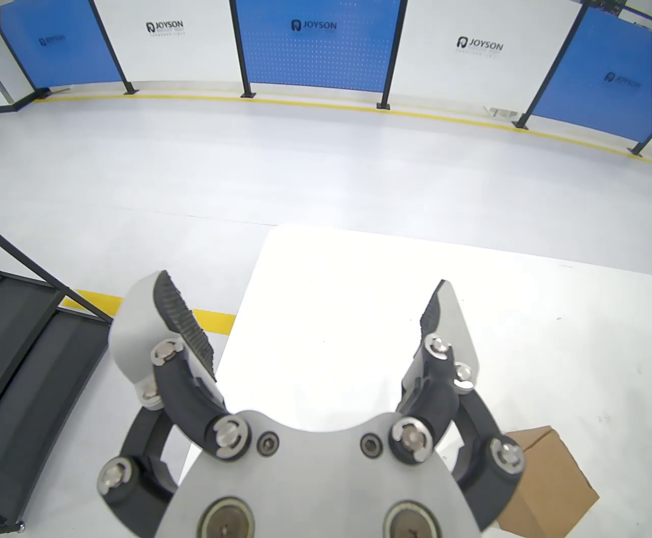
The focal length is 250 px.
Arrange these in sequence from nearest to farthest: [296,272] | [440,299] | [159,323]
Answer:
[159,323]
[440,299]
[296,272]

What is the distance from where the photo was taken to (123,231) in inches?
55.19

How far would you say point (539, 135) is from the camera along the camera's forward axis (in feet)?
7.191

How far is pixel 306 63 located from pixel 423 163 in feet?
4.606

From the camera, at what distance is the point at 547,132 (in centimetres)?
224.3

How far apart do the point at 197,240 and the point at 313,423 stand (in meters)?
1.319

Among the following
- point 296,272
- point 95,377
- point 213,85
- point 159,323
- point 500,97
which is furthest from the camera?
point 213,85

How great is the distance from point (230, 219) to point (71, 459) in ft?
4.216

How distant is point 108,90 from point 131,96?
405mm

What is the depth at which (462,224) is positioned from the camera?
4.901 ft

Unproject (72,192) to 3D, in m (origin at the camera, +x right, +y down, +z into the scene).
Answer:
(-1.710, -0.572, 1.592)

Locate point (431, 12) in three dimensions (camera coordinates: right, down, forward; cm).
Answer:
(90.0, -205.9, 173.8)

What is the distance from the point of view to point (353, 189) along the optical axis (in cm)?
165.0

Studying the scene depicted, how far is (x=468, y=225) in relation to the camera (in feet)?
4.888

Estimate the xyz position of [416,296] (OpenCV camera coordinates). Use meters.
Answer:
(0.178, 0.039, 0.433)

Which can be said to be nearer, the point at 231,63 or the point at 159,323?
the point at 159,323

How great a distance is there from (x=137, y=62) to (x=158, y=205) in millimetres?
2009

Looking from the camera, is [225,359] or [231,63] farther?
[231,63]

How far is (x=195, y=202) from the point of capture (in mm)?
1556

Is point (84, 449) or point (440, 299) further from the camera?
point (84, 449)

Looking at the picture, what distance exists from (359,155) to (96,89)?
322.2cm

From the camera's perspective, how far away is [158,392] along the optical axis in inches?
2.52

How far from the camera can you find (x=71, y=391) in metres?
0.860
